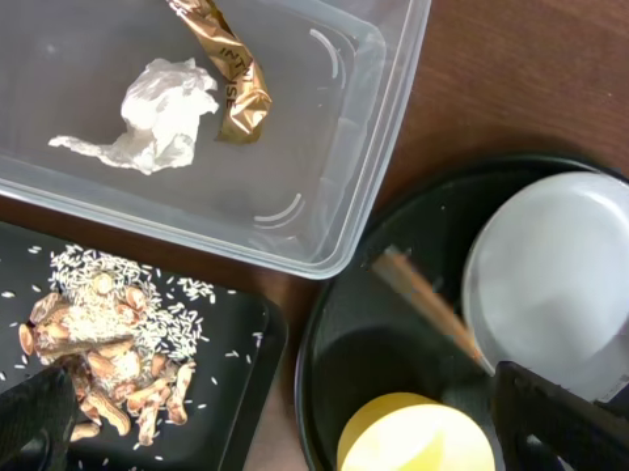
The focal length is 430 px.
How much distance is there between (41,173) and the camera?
0.951 feet

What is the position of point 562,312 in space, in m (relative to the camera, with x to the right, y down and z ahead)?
(0.213, 0.066, 0.378)

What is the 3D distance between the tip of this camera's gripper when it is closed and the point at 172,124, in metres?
0.212

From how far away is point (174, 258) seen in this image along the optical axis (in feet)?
1.038

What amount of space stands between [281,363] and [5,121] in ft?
0.889

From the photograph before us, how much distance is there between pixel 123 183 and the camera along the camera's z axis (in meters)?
0.303

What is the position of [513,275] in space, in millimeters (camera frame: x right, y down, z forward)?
(165, 33, 366)

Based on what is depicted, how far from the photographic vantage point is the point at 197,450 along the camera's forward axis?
0.330 metres

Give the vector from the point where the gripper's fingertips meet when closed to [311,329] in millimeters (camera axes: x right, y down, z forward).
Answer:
(4, 39, 236)

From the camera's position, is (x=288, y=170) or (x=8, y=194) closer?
(x=8, y=194)

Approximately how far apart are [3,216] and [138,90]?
0.143m

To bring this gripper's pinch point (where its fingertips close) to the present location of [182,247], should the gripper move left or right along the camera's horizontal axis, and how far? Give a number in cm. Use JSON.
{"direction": "left", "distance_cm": 9.3}

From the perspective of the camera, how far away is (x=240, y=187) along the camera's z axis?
319 mm

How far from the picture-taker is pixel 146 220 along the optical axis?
0.960 feet

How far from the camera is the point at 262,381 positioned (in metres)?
0.331

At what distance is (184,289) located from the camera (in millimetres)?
318

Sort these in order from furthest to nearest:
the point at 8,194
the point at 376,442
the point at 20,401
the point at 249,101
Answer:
the point at 376,442
the point at 249,101
the point at 8,194
the point at 20,401

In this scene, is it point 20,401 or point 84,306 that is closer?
point 20,401

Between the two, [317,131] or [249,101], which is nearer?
[249,101]

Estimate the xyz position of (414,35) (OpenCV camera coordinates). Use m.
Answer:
(0.054, -0.108, 0.232)

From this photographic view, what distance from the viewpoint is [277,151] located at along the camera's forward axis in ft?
1.059

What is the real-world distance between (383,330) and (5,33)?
0.355 metres

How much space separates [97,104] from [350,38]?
193 mm

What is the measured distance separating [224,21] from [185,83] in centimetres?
5.6

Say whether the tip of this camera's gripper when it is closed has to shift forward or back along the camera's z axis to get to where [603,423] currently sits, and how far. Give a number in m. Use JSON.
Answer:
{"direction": "back", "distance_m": 0.026}

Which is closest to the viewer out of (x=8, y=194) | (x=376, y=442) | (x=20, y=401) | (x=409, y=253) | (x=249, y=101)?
(x=20, y=401)

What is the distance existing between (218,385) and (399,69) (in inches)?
10.18
